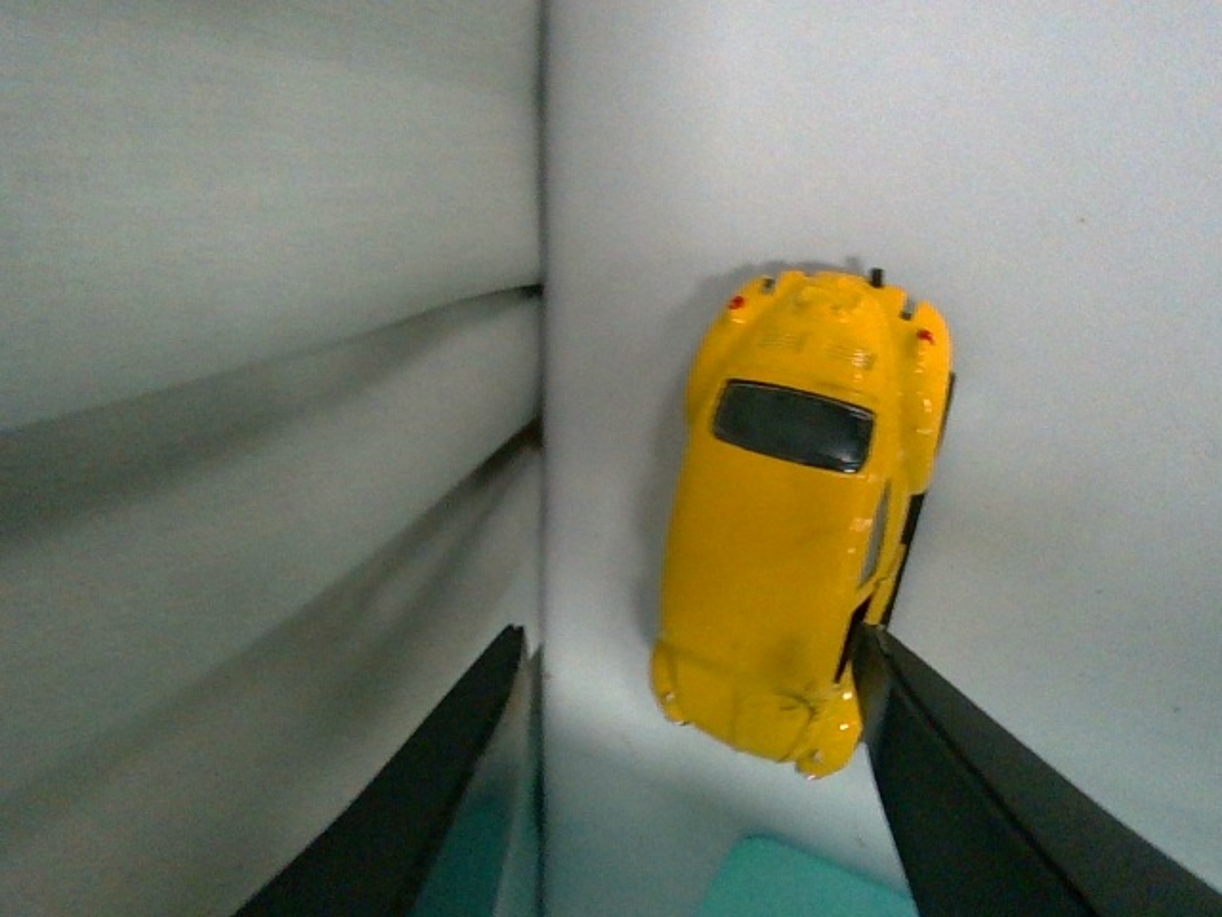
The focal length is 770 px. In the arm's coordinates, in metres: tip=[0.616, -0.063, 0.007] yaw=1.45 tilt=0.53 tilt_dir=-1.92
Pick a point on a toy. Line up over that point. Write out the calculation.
Toy: pixel (821, 383)
Where the gripper would land: (755, 535)
Error right in the picture ≈ 0.006 m
Error up in the picture ≈ 0.026 m
Picture right, in the arm's axes = (cos(yaw), sin(yaw)) = (cos(1.45), sin(1.45)) = (0.121, 0.993)
Picture up, in the arm's axes = (-sin(yaw), cos(yaw)) = (-0.993, 0.121)
Move = error right × picture right + error up × picture up = 0.006 × (0.121, 0.993) + 0.026 × (-0.993, 0.121) = (-0.025, 0.009) m
New position = tip + move = (0.616, -0.063) + (-0.025, 0.009) = (0.591, -0.054) m
Distance to move = √((-0.025)² + 0.009²) = 0.027 m
Already lined up (within 0.02 m)? 0.027 ≥ 0.02, so no
